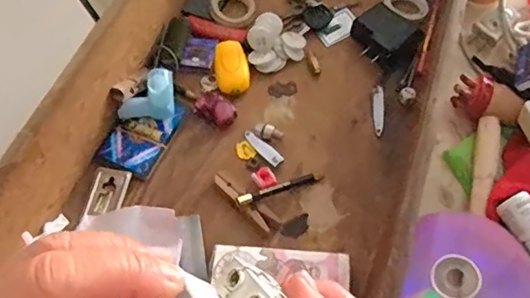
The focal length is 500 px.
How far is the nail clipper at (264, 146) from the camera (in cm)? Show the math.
Edges: (245, 131), (280, 163)
Real size across the line of sight ≈ 4.3 cm
Size in pixels = √((280 − 245)² + (163 − 131)²) = 47 px
Distance = focal length × real size ÷ size in pixels = 500 × 4.3 ÷ 47 = 45.7 cm
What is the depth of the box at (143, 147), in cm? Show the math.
Edges: (177, 101), (133, 174)
Real size across the line of sight ≈ 7.9 cm
Size in pixels = √((177 − 133)² + (174 − 101)²) = 85 px
Distance = focal length × real size ÷ size in pixels = 500 × 7.9 ÷ 85 = 46.5 cm
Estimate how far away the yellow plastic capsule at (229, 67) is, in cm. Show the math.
Edges: (226, 40), (235, 95)
Real size across the line of sight ≈ 5.4 cm
Size in pixels = √((235 − 226)² + (95 − 40)²) = 56 px
Distance = focal length × real size ÷ size in pixels = 500 × 5.4 ÷ 56 = 48.2 cm
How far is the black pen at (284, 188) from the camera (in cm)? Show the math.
Edges: (235, 203), (322, 175)
Real size across the line of sight ≈ 7.8 cm
Size in pixels = √((322 − 235)² + (203 − 175)²) = 91 px
Distance = focal length × real size ÷ size in pixels = 500 × 7.8 ÷ 91 = 42.9 cm
